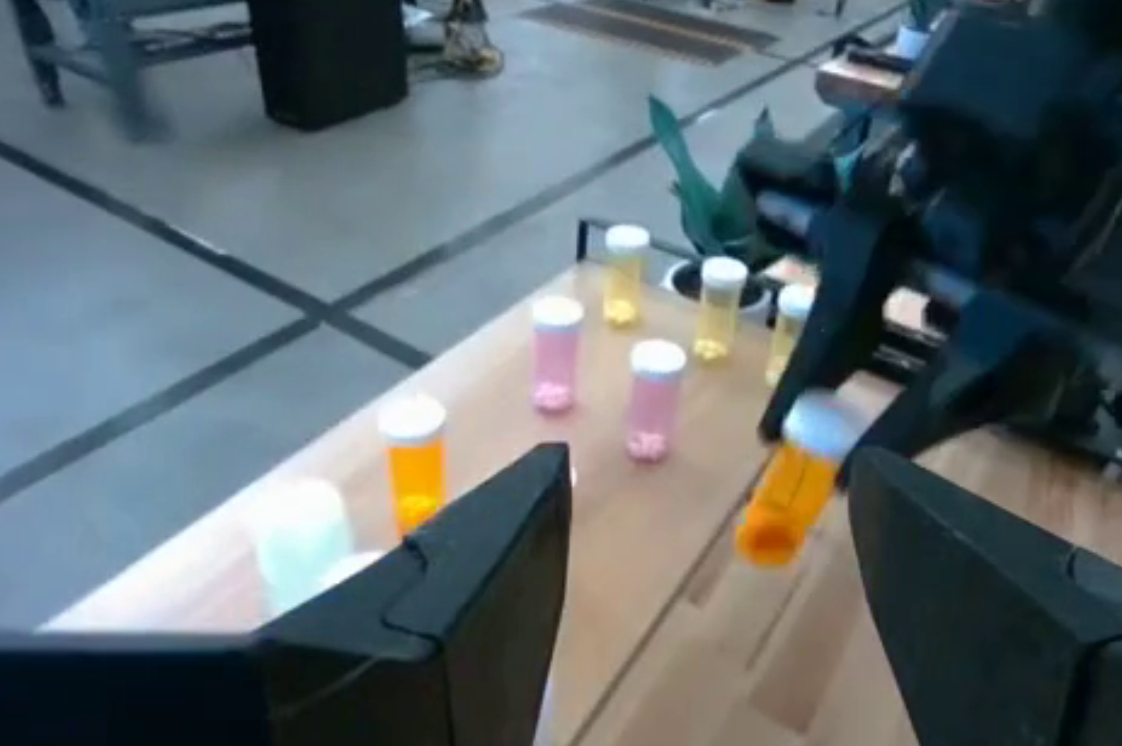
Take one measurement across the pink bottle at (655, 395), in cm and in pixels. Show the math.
Actual size ≈ 6.5 cm
Edges: (653, 461), (658, 340)
Size in pixels = sqrt((658 - 653)^2 + (461 - 340)^2) = 121 px
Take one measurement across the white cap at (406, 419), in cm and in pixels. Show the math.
Actual size ≈ 2.7 cm
Edges: (379, 419), (444, 419)
Size in pixels = 444 - 379 = 65 px
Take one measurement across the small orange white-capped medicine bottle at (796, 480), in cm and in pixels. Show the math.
Actual size ≈ 2.1 cm
Edges: (769, 466), (827, 496)
Size in pixels = sqrt((827 - 769)^2 + (496 - 466)^2) = 65 px
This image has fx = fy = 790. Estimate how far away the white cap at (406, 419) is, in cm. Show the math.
Distance from the camera = focal length * actual size / size in pixels = 790 * 2.7 / 65 = 32.8 cm
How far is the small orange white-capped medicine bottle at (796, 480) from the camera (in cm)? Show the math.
Distance from the camera = focal length * actual size / size in pixels = 790 * 2.1 / 65 = 25.5 cm
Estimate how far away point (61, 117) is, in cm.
304.8
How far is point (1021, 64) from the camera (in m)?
0.228
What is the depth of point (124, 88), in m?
2.890
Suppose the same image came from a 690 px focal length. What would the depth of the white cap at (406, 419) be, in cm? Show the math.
Distance from the camera = focal length * actual size / size in pixels = 690 * 2.7 / 65 = 28.7 cm
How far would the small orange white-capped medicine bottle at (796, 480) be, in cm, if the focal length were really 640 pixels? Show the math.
Distance from the camera = focal length * actual size / size in pixels = 640 * 2.1 / 65 = 20.7 cm
